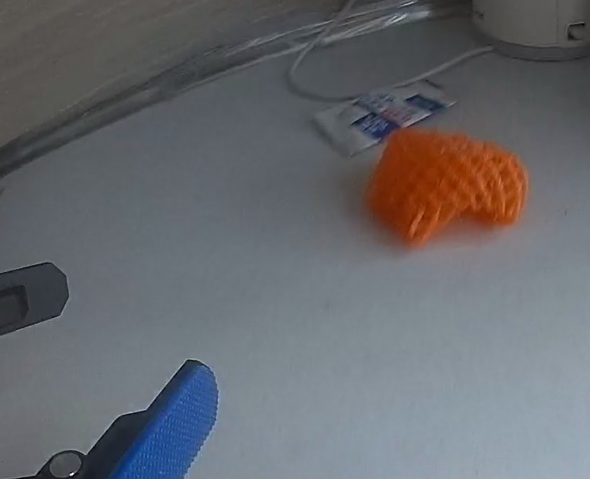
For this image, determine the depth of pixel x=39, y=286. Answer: 14.4 centimeters
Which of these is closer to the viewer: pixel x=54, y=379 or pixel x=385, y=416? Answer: pixel x=385, y=416
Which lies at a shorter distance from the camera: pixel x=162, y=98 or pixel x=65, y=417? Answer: pixel x=65, y=417
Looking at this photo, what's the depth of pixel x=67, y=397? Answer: 30.2 centimeters
